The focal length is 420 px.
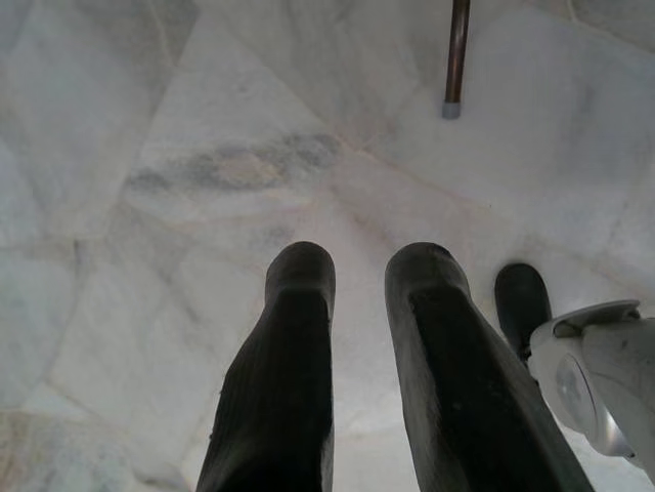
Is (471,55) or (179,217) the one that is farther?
(179,217)

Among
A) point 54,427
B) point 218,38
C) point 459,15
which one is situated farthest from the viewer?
point 54,427

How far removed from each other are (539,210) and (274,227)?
0.381 metres

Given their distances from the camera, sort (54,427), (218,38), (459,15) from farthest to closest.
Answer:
(54,427), (218,38), (459,15)

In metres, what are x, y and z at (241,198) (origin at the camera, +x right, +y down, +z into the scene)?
(-0.140, -0.073, 0.650)

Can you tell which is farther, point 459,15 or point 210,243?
point 210,243

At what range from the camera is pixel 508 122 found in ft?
1.889

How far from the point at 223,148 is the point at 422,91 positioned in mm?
312

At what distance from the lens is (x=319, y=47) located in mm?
619

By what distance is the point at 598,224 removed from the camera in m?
0.562

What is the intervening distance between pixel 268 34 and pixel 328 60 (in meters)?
0.104

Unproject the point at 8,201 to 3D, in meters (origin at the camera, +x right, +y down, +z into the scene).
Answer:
(-0.582, -0.080, 0.747)

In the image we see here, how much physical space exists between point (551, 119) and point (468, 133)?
11.1cm

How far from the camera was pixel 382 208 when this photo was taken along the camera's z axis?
609mm

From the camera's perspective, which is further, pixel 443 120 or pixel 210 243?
pixel 210 243

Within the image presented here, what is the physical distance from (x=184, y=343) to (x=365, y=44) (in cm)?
54.2

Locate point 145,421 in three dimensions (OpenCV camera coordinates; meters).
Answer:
(-0.309, 0.294, 0.692)

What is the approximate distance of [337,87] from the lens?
615 mm

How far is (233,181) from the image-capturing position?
65.1 cm

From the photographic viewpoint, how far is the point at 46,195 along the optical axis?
2.392 feet

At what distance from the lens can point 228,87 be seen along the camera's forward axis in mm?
648

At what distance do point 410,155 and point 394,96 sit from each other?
88 mm

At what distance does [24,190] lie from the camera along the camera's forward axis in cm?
74.1
